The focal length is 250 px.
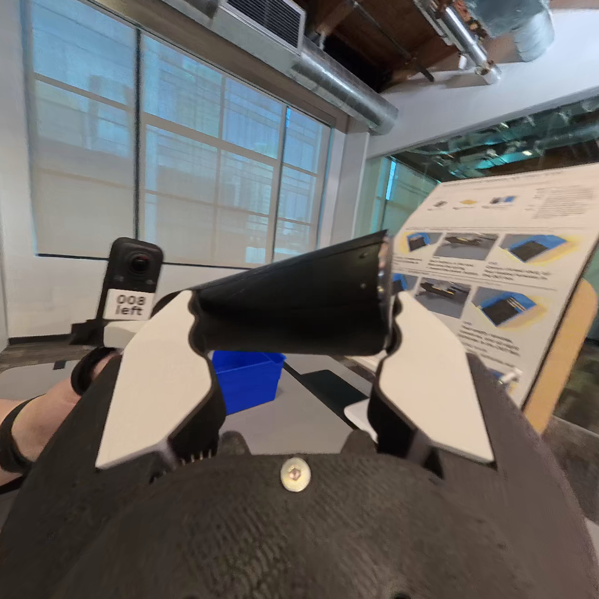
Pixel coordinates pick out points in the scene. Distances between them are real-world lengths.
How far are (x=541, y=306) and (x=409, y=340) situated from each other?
0.347 meters

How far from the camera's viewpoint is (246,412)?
0.497 metres

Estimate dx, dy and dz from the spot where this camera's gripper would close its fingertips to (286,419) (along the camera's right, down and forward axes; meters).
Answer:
(-0.024, 0.240, 0.344)

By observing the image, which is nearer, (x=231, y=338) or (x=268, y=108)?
(x=231, y=338)

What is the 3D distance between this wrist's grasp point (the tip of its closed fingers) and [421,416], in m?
0.094

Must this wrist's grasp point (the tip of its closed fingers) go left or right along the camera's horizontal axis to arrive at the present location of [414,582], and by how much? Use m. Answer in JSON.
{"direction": "right", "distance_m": 0.019}

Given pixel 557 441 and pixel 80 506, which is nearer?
pixel 80 506

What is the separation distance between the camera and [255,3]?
184.3 centimetres

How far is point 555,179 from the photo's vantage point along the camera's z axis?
40.1cm

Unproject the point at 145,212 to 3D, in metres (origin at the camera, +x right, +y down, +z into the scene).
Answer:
(-1.540, -0.868, 2.519)

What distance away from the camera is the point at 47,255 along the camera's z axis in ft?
7.118

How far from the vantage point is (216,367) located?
64.5 cm

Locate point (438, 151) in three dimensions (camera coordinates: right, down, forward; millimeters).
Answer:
(1953, -2071, 3523)

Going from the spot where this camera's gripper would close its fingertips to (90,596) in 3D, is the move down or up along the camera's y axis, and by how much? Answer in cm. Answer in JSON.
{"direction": "down", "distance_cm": 5.0}

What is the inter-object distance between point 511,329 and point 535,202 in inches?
8.54

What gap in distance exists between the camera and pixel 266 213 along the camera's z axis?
3245 mm

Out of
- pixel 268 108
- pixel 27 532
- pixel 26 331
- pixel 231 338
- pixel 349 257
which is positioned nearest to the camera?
pixel 27 532

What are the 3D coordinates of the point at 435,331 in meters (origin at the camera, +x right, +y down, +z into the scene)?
(0.051, 0.012, 0.094)

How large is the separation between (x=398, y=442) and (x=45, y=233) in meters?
3.074

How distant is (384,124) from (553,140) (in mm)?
2073

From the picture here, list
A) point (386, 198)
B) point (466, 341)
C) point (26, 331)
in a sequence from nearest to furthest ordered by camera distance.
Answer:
point (466, 341)
point (26, 331)
point (386, 198)

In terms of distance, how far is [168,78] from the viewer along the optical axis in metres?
2.388

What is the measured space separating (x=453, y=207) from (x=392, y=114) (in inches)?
129.63

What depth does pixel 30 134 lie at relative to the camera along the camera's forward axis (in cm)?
198.2

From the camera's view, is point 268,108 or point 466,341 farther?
point 268,108

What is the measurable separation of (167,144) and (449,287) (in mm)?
3019

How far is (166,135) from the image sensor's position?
2.479m
